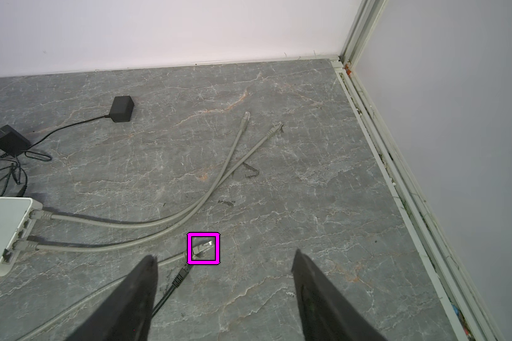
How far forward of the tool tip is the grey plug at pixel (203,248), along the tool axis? 14.4 cm
